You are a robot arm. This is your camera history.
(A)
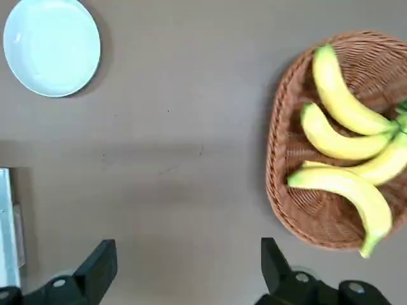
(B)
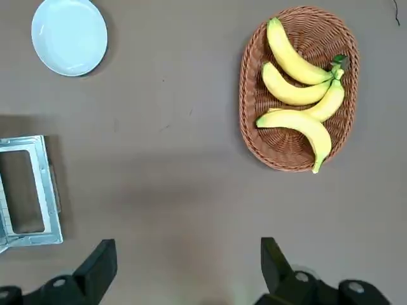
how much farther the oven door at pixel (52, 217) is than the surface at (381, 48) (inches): 3.4
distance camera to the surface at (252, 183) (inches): 24.5
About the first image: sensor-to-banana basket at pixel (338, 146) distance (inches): 15.5
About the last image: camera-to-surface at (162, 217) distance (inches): 25.7
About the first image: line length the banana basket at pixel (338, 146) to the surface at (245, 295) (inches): 13.5
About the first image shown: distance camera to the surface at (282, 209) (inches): 16.1
